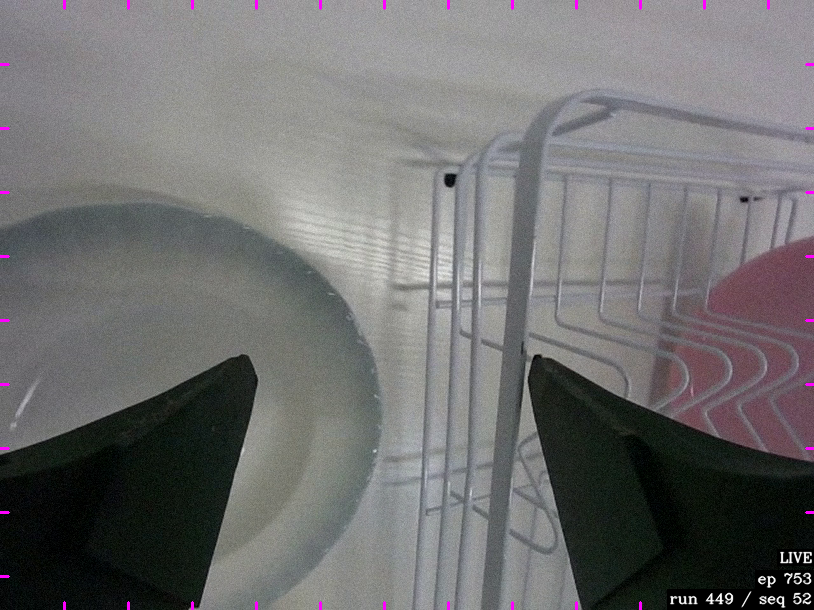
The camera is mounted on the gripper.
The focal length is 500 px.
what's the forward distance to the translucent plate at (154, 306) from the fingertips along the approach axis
4.8 centimetres from the fingertips.
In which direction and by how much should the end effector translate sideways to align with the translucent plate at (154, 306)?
Approximately 9.8 centimetres to the left.
